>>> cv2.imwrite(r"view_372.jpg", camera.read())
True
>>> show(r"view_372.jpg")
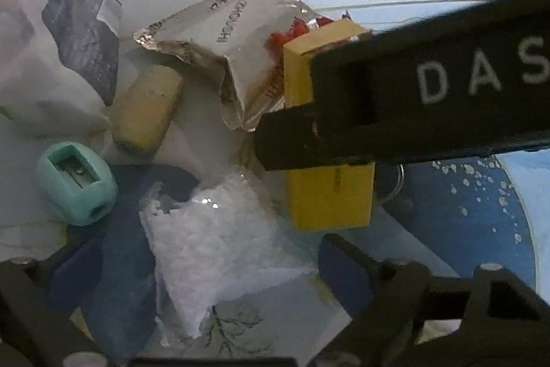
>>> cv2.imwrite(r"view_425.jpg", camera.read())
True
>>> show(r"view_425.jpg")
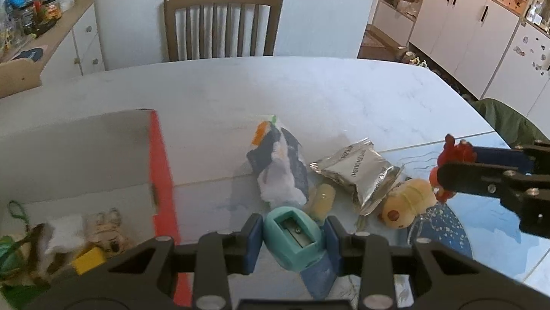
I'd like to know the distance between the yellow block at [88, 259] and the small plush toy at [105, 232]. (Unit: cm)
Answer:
4.6 cm
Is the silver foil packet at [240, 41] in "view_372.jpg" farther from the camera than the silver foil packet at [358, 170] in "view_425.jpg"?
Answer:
nope
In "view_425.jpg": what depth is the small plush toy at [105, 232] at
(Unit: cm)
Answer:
21.8 cm
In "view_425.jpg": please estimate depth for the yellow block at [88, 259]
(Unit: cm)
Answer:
17.6 cm
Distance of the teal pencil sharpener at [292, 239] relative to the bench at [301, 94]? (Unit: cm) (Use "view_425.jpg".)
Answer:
37.6 cm
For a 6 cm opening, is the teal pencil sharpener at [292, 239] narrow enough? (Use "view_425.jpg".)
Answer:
yep
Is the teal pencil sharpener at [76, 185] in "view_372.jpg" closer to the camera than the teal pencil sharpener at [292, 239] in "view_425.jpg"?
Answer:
nope
